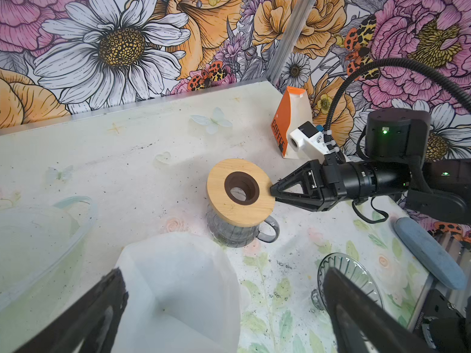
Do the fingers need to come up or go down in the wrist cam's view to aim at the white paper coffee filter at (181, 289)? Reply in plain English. For pointing at the white paper coffee filter at (181, 289), the required shift in the wrist image is down.
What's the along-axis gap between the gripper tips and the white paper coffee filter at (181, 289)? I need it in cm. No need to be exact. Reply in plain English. Depth-wise, along the approach, the white paper coffee filter at (181, 289) lies in front of the fingers by 7 cm.
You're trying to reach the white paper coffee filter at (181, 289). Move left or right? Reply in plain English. In the photo, the white paper coffee filter at (181, 289) is found to the left of the gripper.
